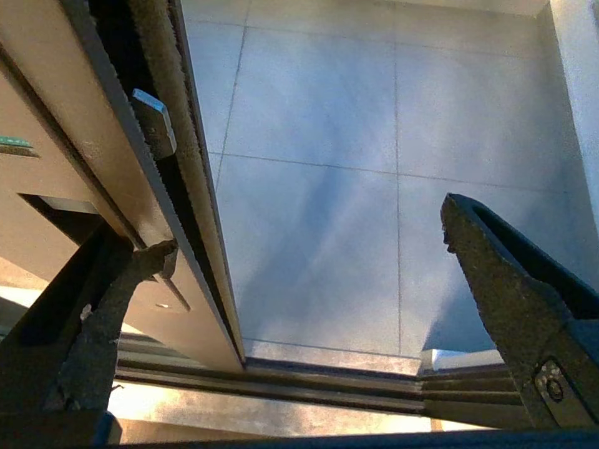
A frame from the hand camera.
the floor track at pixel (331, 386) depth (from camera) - 113 centimeters
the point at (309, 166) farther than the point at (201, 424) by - 31 centimeters
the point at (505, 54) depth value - 164 centimeters
